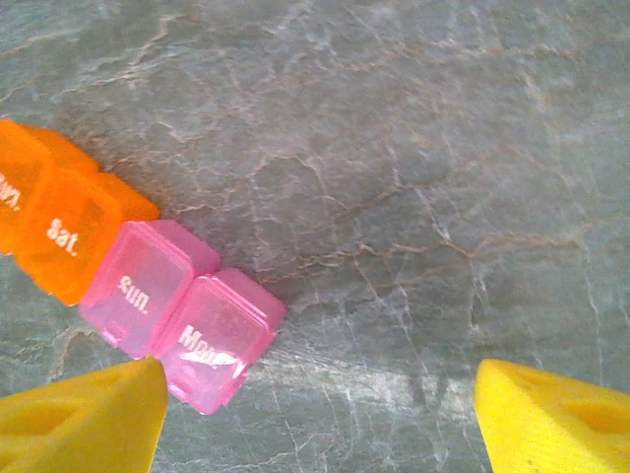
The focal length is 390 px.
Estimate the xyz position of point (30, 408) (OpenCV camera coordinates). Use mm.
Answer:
(-53, 32, 69)

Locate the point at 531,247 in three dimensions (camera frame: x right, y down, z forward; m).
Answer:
(0.064, 0.004, 0.115)

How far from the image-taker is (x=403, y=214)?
4.79 inches

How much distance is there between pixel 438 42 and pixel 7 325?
0.198 metres

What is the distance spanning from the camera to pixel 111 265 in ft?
0.394

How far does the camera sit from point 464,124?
11.5cm

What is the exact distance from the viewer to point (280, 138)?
0.418ft

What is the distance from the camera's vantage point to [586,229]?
0.364ft

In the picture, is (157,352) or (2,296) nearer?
(157,352)

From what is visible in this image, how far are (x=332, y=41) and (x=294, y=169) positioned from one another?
0.042 meters

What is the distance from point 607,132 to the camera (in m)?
0.107

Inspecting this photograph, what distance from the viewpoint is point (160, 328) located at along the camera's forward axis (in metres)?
0.120

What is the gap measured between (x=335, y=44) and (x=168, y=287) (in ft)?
0.300

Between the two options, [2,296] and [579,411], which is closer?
[579,411]

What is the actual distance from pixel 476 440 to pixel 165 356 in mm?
103

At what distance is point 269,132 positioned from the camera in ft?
0.420

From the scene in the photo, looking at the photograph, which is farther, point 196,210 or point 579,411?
point 196,210
